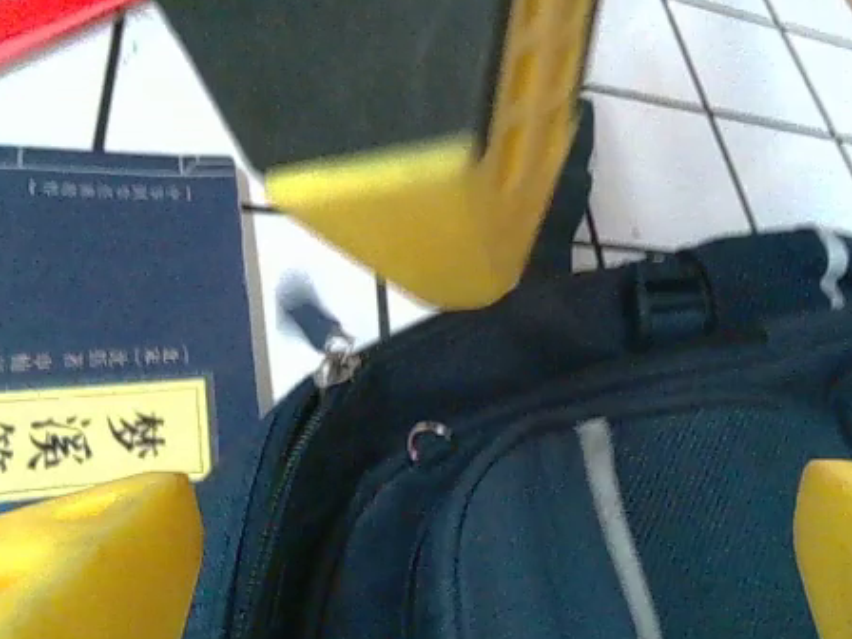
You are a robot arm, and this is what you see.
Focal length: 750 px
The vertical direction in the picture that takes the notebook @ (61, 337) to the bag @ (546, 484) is down.
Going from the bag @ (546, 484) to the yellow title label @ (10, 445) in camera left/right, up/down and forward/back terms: 14 centimetres to the left, 1 centimetre up and 0 centimetres forward.
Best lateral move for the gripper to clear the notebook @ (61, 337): right.
